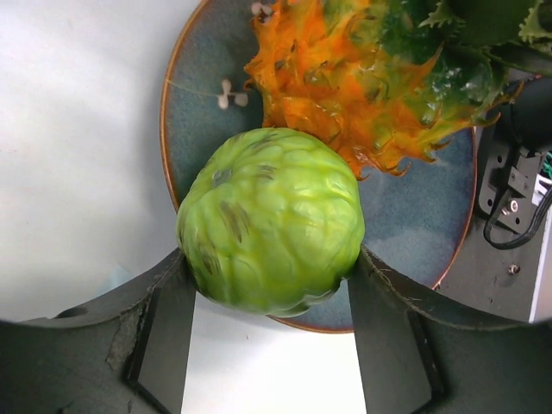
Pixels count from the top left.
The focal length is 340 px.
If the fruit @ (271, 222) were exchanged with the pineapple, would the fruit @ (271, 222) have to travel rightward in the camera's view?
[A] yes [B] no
A
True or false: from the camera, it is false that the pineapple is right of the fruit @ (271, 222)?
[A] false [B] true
A
